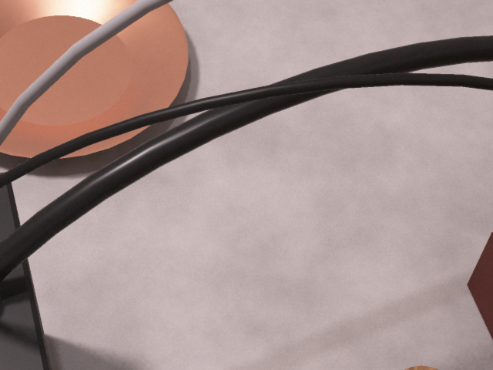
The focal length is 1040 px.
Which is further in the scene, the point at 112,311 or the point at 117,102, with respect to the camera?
the point at 117,102

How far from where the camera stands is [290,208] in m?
0.595

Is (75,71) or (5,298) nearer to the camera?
(5,298)

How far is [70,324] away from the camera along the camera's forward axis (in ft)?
1.787

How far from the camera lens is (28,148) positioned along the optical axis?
0.587m

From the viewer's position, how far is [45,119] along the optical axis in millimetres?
616

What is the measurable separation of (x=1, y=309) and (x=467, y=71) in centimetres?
38.1

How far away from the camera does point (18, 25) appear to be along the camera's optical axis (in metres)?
0.656

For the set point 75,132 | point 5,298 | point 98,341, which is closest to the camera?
point 5,298

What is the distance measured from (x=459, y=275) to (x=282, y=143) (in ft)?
0.426

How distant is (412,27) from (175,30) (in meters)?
0.157

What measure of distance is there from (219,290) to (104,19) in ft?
0.672

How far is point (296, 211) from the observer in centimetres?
59.4

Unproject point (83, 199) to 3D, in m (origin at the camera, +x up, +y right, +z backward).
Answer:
(-0.005, -0.058, -0.369)

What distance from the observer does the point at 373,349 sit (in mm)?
547

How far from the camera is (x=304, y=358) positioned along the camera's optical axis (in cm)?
54.2

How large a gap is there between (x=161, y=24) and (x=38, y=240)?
303 millimetres

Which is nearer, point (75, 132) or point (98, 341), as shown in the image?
point (98, 341)

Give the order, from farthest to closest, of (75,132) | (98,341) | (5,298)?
(75,132) > (98,341) > (5,298)

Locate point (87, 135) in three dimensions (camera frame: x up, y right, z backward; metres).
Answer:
(0.014, -0.046, -0.298)

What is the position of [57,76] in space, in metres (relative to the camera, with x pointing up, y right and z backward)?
(0.028, -0.049, -0.271)

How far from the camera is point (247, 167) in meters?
0.609

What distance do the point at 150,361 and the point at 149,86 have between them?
0.175 meters
